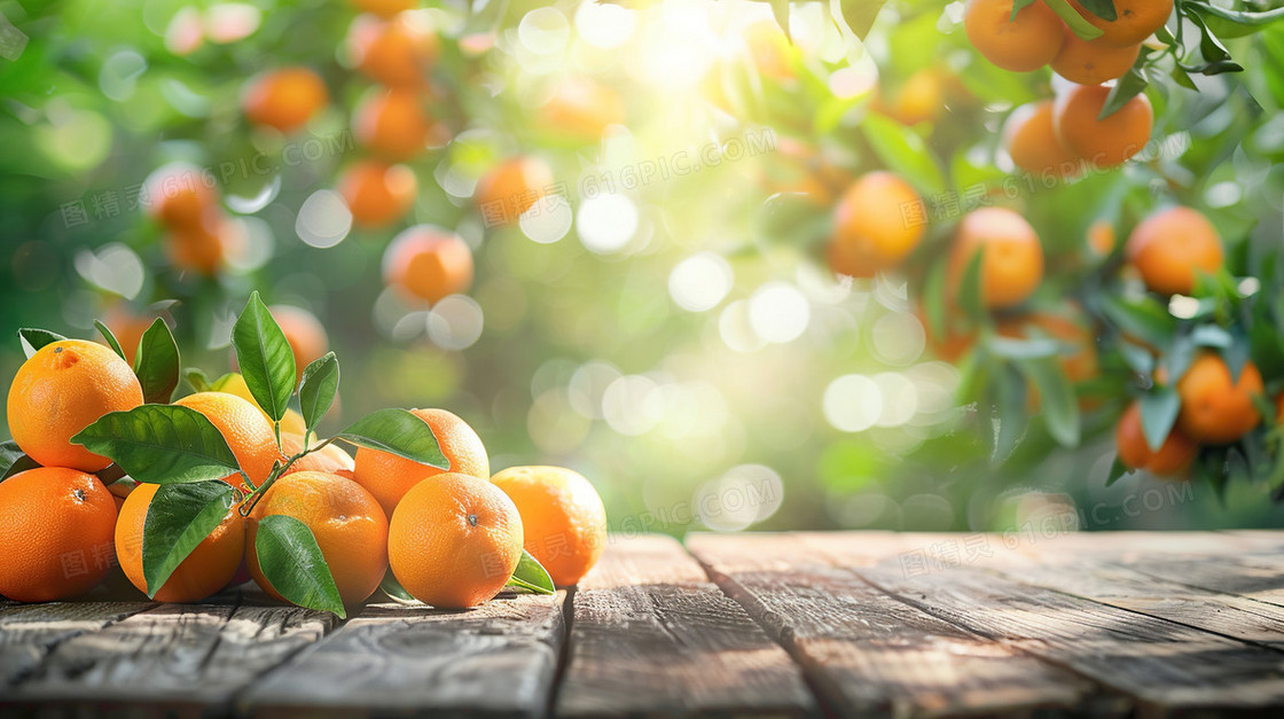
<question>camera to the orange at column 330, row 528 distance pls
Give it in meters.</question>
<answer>about 0.521m</answer>
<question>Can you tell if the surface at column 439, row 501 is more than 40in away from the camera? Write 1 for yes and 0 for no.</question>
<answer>0</answer>
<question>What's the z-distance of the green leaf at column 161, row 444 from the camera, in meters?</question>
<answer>about 0.510m</answer>
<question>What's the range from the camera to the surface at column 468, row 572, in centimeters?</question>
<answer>about 52.3cm</answer>
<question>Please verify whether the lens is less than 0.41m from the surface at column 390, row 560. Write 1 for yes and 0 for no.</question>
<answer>0</answer>
